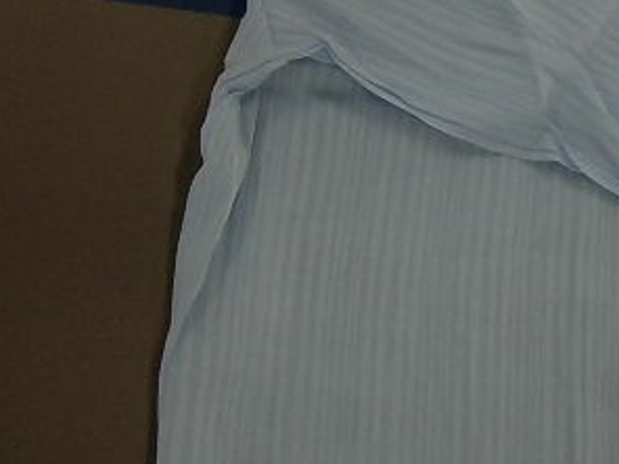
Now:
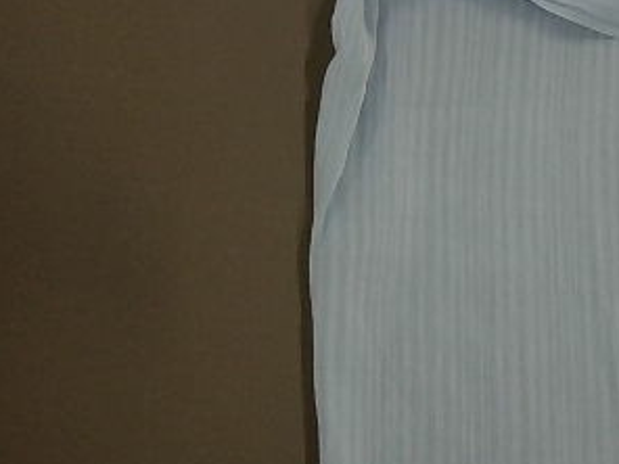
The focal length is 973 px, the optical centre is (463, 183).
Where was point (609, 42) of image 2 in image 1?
[497, 160]
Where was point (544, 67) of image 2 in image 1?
[427, 183]
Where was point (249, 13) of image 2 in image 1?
[122, 118]
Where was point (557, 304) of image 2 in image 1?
[422, 432]
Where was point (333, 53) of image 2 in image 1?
[200, 163]
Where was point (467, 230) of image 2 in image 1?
[332, 351]
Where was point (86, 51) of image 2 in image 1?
out of view
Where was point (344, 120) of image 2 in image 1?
[208, 232]
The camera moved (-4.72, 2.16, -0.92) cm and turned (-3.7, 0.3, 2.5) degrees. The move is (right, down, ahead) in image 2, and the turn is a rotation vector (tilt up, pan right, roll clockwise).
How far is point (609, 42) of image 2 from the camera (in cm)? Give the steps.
Match in image 1: (497, 160)
Lens distortion: small
With the camera's turn undone = (497, 160) rotated by (3.7, -0.3, -2.5) degrees = (490, 96)
Disparity in x = 490 - 609 = -119 px
Pixels from centre = 490 - 463 = 27 px
Depth = (focal length × move right - pixels from centre × move ahead) / disparity = (973 × (-4.72) - 27 × (-0.92)) / (-119) = (-4592.56 - (-24.84)) / (-119) = -4567.72 / (-119) = 38.4 cm
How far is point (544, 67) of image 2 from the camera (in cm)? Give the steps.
Match in image 1: (427, 183)
Lens distortion: small
With the camera's turn undone = (427, 183) rotated by (3.7, -0.3, -2.5) degrees = (420, 122)
Disparity in x = 420 - 544 = -124 px
Pixels from centre = 420 - 463 = -43 px
Depth = (focal length × move right - pixels from centre × move ahead) / disparity = (973 × (-4.72) - (-43) × (-0.92)) / (-124) = (-4592.56 - 39.56) / (-124) = -4632.12 / (-124) = 37.4 cm
